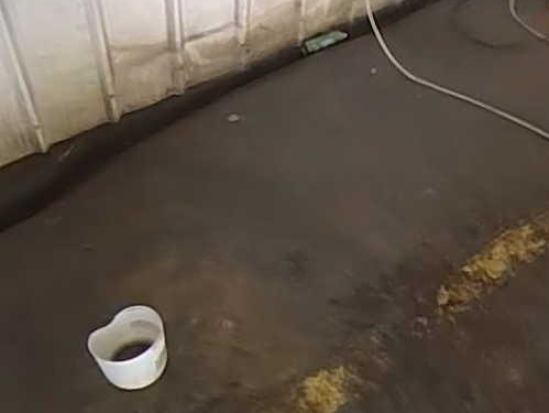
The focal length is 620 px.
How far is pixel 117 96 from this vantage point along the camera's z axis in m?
2.23

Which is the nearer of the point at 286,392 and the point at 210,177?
the point at 286,392

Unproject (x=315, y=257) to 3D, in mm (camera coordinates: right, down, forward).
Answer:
(119, 148, 1816)

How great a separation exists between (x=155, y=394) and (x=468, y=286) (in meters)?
0.91

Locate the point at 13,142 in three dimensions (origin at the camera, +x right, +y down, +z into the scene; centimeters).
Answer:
(-87.8, -21.5, 206.8)

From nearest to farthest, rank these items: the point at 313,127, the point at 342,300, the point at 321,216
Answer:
the point at 342,300 → the point at 321,216 → the point at 313,127

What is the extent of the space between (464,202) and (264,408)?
913 mm

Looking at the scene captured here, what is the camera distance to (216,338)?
1.66m

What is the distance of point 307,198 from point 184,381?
2.282 ft

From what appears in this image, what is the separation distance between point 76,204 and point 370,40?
1353mm

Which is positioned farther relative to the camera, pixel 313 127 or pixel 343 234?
pixel 313 127

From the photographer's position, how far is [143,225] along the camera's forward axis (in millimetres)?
1903

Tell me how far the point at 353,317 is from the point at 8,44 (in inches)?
51.92

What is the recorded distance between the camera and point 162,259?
5.953 ft

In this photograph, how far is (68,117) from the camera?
214.7cm

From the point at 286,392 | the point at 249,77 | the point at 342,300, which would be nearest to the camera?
the point at 286,392

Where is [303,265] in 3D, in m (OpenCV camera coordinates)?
(0.083, 0.172, 1.794)

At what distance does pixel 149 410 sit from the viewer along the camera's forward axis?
1.54 m

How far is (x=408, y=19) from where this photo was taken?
2762mm

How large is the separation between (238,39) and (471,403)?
5.012ft

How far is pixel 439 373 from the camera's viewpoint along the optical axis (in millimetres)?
1590

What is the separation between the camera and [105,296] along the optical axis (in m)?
1.73

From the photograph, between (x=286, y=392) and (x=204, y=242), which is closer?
(x=286, y=392)
